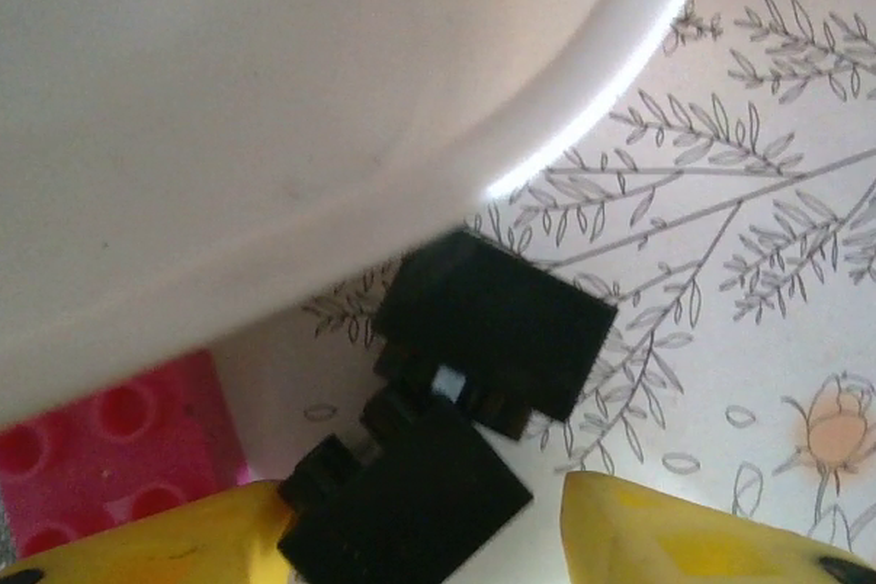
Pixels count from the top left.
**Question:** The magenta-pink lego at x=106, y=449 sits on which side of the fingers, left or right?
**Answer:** Left

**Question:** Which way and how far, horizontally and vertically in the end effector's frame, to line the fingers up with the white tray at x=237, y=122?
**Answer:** Left 3.7 centimetres, then up 5.4 centimetres

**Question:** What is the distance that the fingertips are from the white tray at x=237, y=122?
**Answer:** About 8.0 centimetres

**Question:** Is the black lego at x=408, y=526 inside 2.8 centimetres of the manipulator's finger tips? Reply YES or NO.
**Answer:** YES

